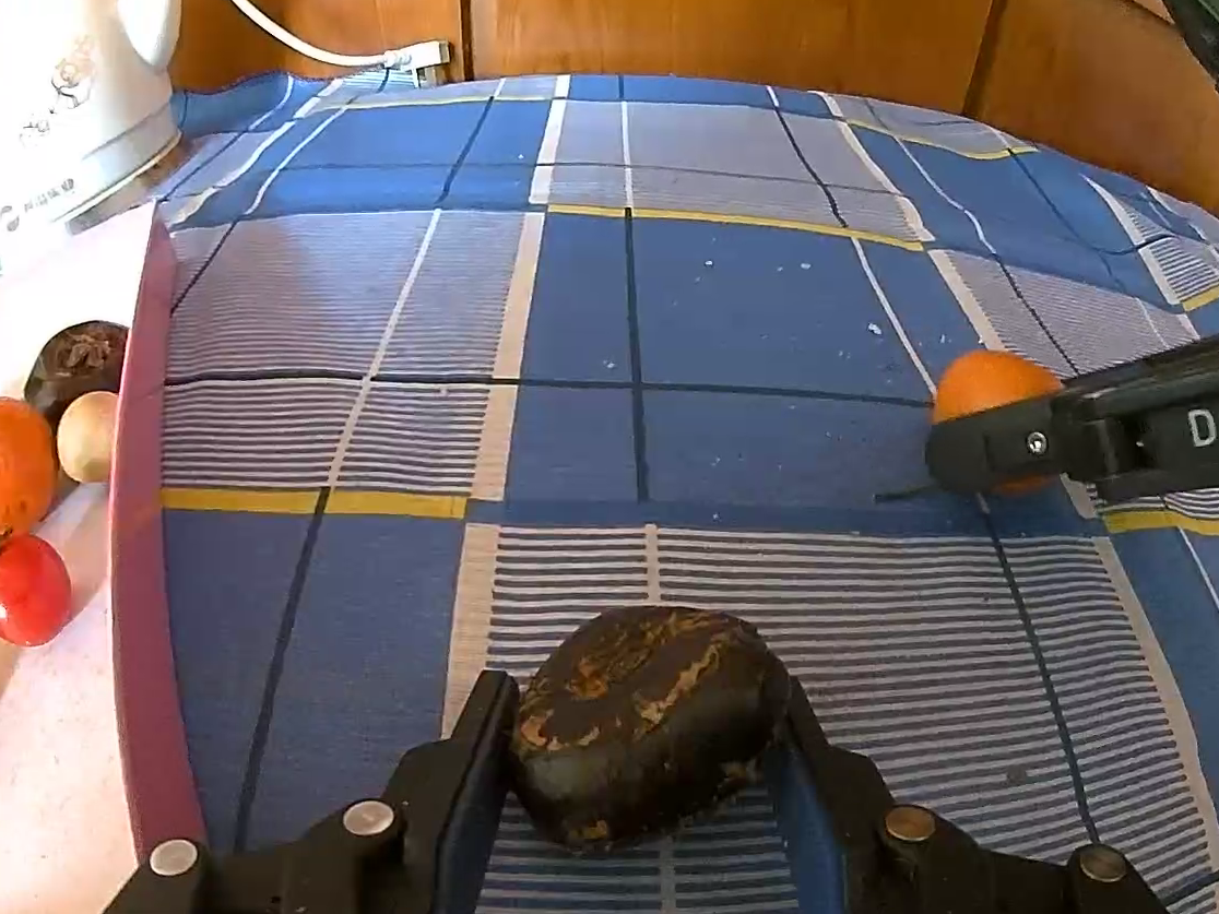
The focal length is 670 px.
> How far is the dark mottled fruit located at 650,717 from where the picture was taken?
about 9.3 cm
> Straight-line distance, the dark mottled fruit located at 650,717 to the blue checked cloth located at 517,357?
about 13.1 cm
> Can I get the width of the dark mottled fruit located at 650,717?
about 4.4 cm
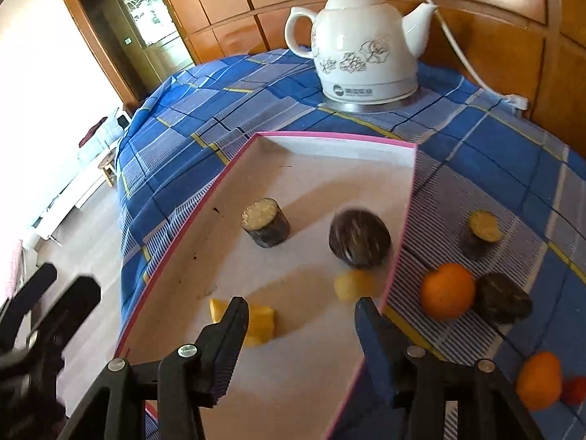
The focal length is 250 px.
> How far is the dark lumpy fruit located at 359,238 from where the picture was taken?
about 16.6 cm
> Straight-line distance, the dark lumpy fruit located at 359,238 to the larger orange ball located at 448,288?
about 6.8 cm
> Can I get the width of the dark lumpy fruit located at 359,238?
about 4.5 cm
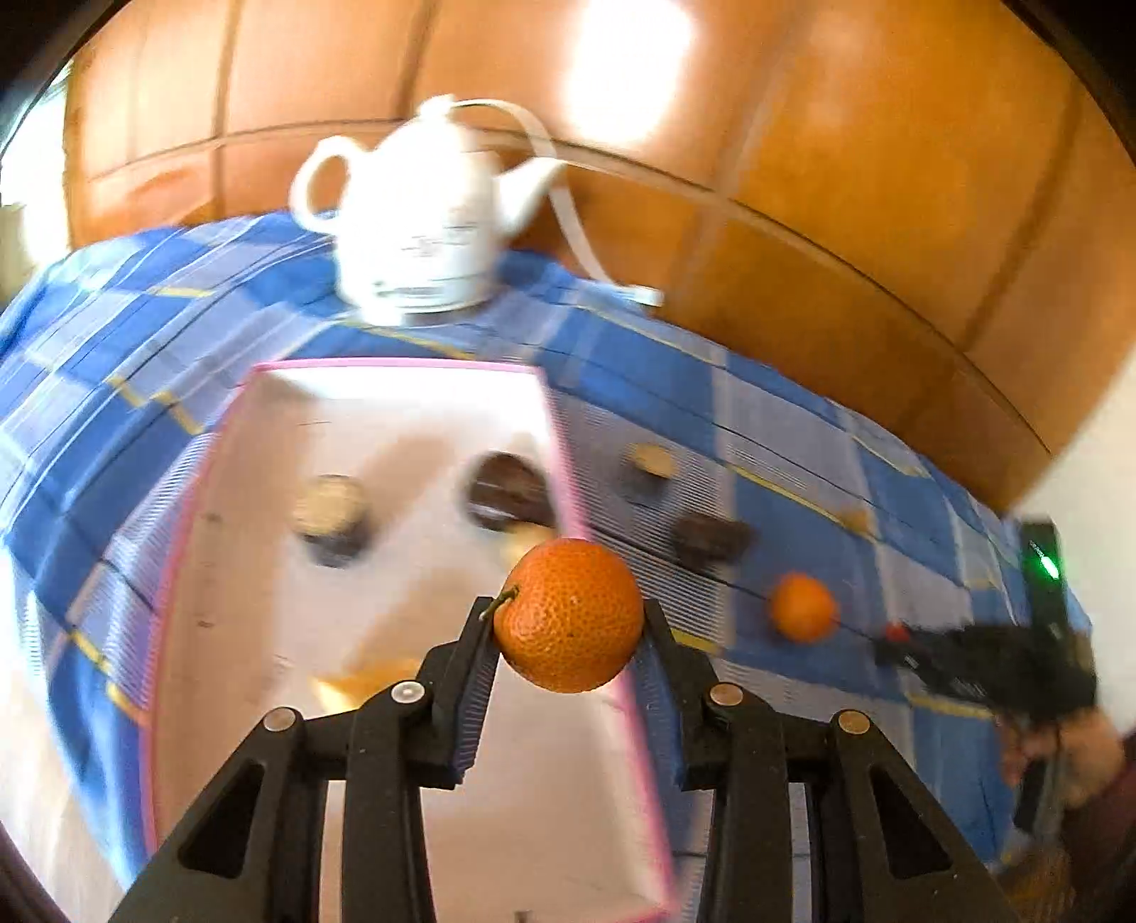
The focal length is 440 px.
> How far is the pink-edged tray from where the picture was taken?
about 13.7 cm
> Straight-line distance, the orange located at 569,629 to the pink-edged tray located at 550,828?
about 11.3 cm
> Can I get the width of the orange located at 569,629?
about 3.1 cm
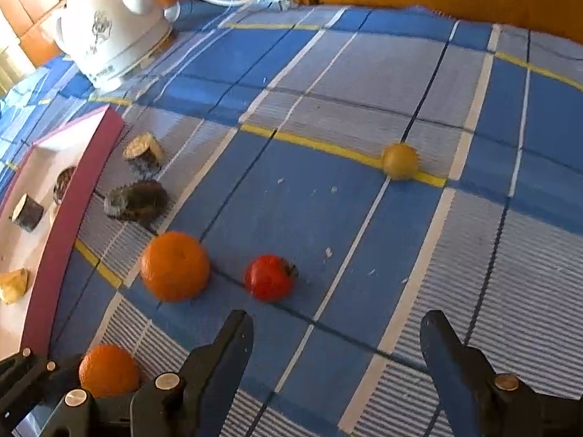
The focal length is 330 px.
> How far is the orange located at 175,267 from where the picture was taken?
about 16.7 cm
> Straight-line distance, the orange located at 175,267 to the yellowish round fruit located at 398,157?
about 14.3 cm
> Can I get the width of the yellowish round fruit located at 398,157?
about 2.3 cm
